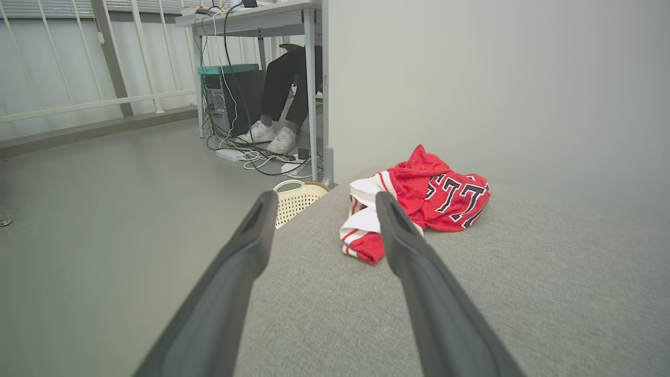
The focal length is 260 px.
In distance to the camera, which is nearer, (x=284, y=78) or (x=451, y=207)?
(x=451, y=207)

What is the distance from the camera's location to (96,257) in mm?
830

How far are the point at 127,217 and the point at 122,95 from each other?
66.69 inches

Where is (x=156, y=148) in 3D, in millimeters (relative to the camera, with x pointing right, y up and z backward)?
(-1263, 237, -1780)

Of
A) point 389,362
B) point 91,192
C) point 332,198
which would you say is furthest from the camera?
point 91,192

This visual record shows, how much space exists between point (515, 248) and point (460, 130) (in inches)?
20.42

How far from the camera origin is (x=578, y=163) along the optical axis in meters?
0.601

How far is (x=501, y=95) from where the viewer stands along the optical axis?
2.112 ft

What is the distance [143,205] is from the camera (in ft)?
3.665

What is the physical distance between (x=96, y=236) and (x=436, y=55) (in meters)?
1.330

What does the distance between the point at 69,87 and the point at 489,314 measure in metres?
2.886

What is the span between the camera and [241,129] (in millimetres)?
1868

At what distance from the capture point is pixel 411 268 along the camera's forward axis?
2.78 inches

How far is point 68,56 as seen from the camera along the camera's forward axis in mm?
1805

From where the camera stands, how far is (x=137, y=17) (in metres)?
1.966

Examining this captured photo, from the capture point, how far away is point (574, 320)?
0.209 meters

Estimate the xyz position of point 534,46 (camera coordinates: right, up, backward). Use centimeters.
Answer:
(46.0, 31.3, -57.2)

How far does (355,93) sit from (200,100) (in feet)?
4.624

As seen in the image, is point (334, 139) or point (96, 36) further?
point (96, 36)

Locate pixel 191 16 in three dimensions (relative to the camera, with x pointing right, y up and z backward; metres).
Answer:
(-0.807, 0.931, -1.397)

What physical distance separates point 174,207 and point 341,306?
3.648ft

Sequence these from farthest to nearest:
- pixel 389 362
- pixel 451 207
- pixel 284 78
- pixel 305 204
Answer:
pixel 284 78
pixel 305 204
pixel 451 207
pixel 389 362

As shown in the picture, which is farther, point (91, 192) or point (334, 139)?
point (91, 192)
